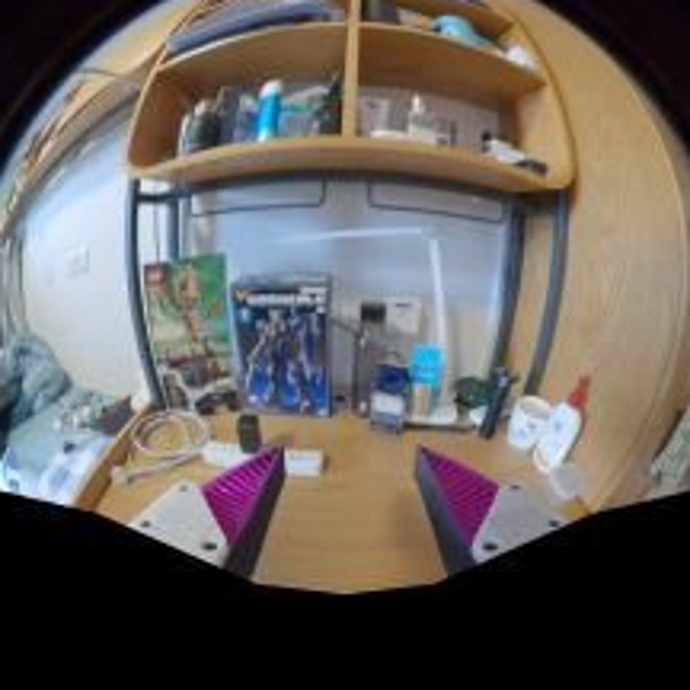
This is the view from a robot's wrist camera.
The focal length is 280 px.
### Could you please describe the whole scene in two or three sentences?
A wide, rounded view shows a wooden desk against a pale wall, with two boxed kits, a white lamp, bottles and a looped white cable on it. Above it is a wooden shelf holding various bottles and containers, and some bedding is visible off to the left. Two purple and black gripper fingers reach in from the bottom.

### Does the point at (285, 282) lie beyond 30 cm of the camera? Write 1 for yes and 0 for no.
1

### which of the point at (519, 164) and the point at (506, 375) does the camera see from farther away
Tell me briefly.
I think the point at (506, 375).

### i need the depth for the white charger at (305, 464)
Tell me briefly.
Somewhere near 45.0 cm.

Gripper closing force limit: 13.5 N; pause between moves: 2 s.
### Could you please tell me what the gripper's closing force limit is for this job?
The gripper's closing force limit is 13.5 N.

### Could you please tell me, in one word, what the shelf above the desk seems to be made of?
Wood

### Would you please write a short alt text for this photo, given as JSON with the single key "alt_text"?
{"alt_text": "Fisheye view of a wooden desk with boxed model kits, a lamp and bottles, seen between two purple and black gripper fingers."}

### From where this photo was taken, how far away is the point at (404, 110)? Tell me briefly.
Depth: 46.0 cm.

